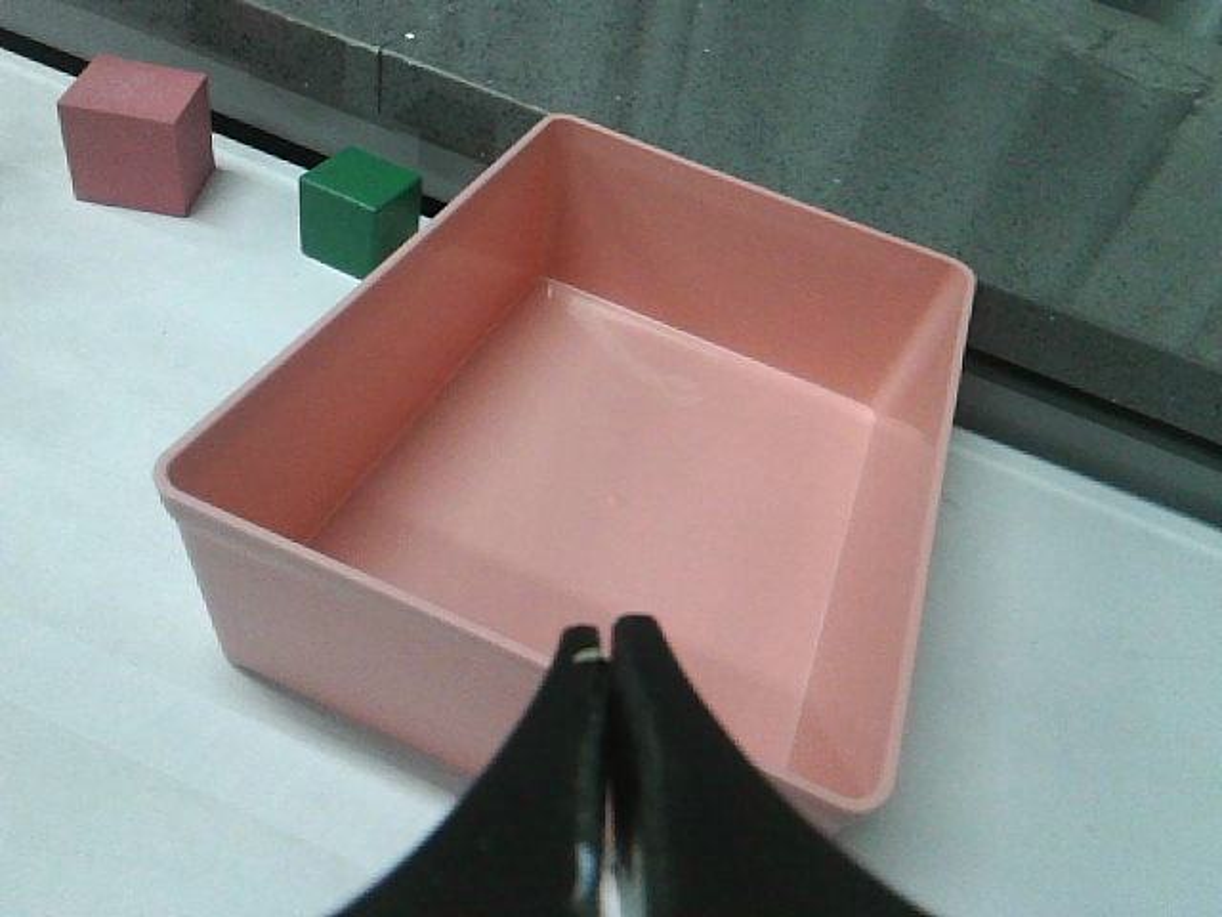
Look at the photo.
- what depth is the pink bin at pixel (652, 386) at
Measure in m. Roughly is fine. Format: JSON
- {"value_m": 0.52}
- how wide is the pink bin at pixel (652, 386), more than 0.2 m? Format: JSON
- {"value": true}
